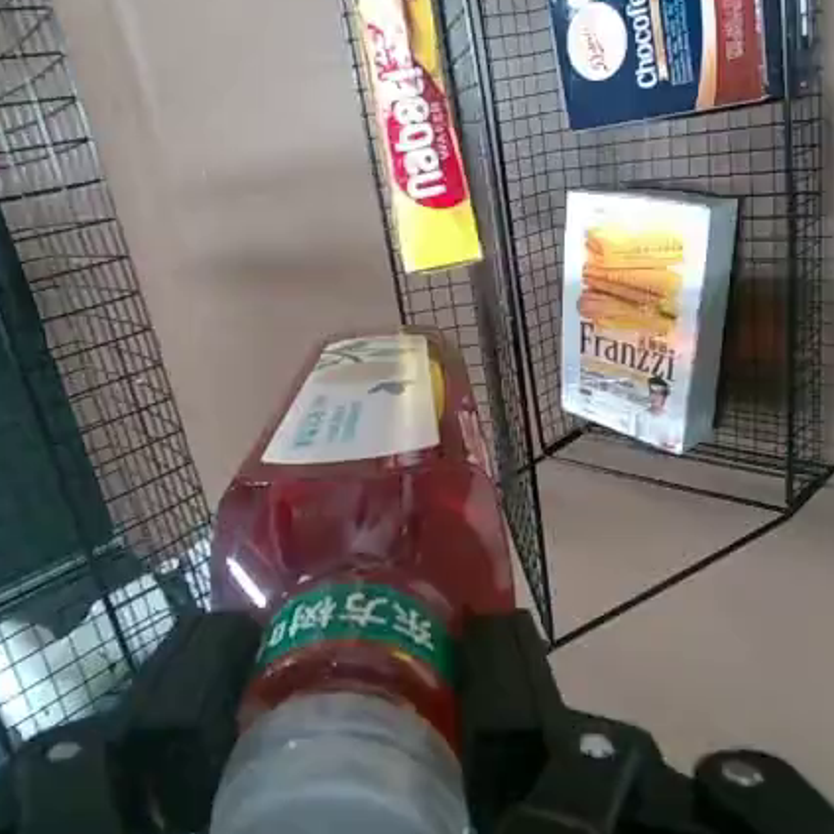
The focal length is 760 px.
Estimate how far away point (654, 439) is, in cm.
49.6
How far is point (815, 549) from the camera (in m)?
0.49
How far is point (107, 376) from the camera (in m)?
1.43
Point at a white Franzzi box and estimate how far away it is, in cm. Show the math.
Pixel: (646, 252)
Opposite edges: (629, 435), (653, 192)
Apparent size = √((653 − 629)² + (435 − 192)²) = 244 px
Physical size ≈ 15.9 cm
Distance from the camera = focal length × physical size / apparent size = 760 × 15.9 / 244 = 49.5 cm
